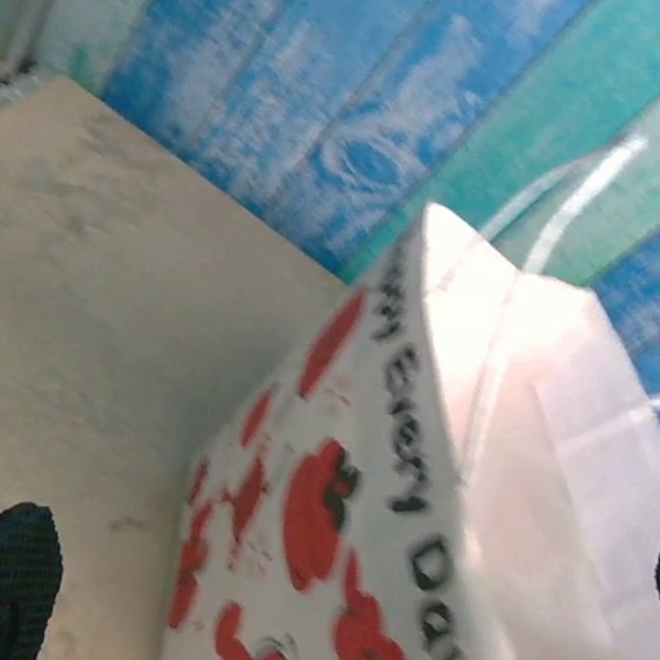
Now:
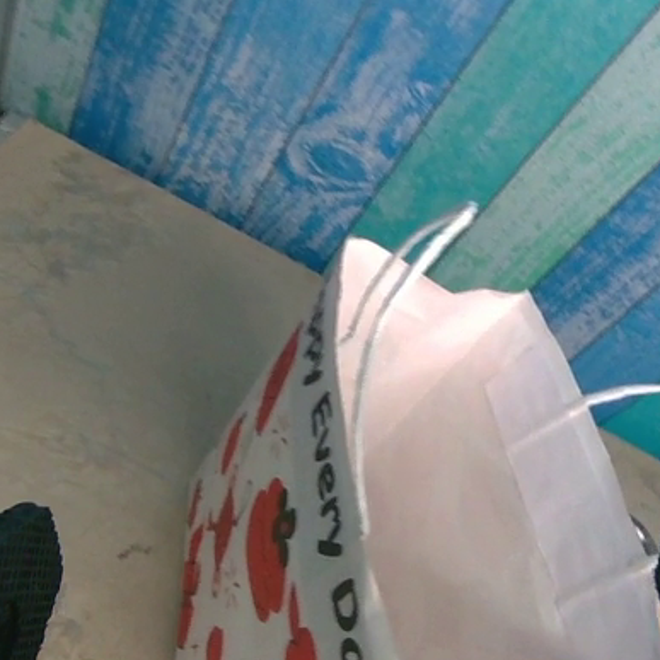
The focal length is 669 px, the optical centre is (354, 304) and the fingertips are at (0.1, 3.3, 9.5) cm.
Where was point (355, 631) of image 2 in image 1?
[443, 591]
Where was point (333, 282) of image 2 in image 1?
[416, 240]
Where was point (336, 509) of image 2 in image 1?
[420, 463]
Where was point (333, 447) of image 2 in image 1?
[418, 400]
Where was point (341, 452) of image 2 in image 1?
[431, 404]
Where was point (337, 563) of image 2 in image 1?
[420, 520]
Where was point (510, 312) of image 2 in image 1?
[572, 308]
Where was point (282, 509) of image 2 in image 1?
[338, 469]
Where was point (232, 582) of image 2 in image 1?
[258, 552]
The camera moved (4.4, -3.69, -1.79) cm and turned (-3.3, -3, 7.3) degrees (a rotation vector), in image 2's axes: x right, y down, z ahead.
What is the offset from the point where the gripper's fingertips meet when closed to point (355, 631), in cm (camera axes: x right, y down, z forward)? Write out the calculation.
Same point in image 1: (443, 591)
Lens distortion: small
With the camera's turn undone = (443, 591) rotated by (3.3, 3, -7.3) degrees = (509, 533)
Shift in x = 509 − 355 = 154 px
Pixels from centre = 509 − 354 = 155 px
Depth = (focal length × move right − pixels from centre × move ahead) / shift = (669 × 4.4 − 155 × (-1.79)) / 154 = (2943.6 − (-277.45)) / 154 = 3221.05 / 154 = 20.9 cm
Right of the camera = (x − centre x) × depth / focal length = (355 − 354) × 20.9 / 669 = 0.0 cm
Down from the camera = (y − centre y) × depth / focal length = (631 − 304) × 20.9 / 669 = 10.2 cm
From the fingertips = (right, down, depth) − fingertips = (0.0, 10.2, 20.9) − (0.1, 3.3, 9.5) = (-0.1, 6.9, 11.4) cm
Between the fingers? no
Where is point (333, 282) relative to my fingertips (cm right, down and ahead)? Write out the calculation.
Same point in image 1: (416, 240)
Lens distortion: small
With the camera's turn undone = (416, 240) rotated by (3.3, 3, -7.3) degrees = (441, 191)
Shift in x = 441 − 333 = 108 px
Pixels from centre = 441 − 354 = 87 px
Depth = (focal length × move right − pixels from centre × move ahead) / shift = (669 × 4.4 − 87 × (-1.79)) / 108 = (2943.6 − (-155.73)) / 108 = 3099.33 / 108 = 28.7 cm
Right of the camera = (x − centre x) × depth / focal length = (333 − 354) × 28.7 / 669 = -0.9 cm
Down from the camera = (y − centre y) × depth / focal length = (282 − 304) × 28.7 / 669 = -0.9 cm
From the fingertips = (right, down, depth) − fingertips = (-0.9, -0.9, 28.7) − (0.1, 3.3, 9.5) = (-1.0, -4.2, 19.2) cm
Between the fingers? no
